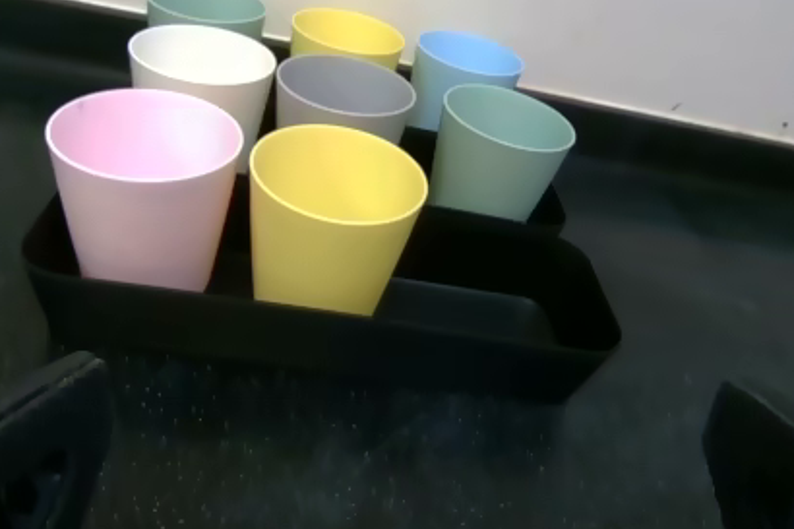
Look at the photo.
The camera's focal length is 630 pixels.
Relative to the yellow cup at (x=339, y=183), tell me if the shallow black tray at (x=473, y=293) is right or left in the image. right
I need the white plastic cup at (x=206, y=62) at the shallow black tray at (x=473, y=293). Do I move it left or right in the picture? right
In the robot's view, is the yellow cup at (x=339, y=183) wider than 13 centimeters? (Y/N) N
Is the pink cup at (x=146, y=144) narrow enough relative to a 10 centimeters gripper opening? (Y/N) Y
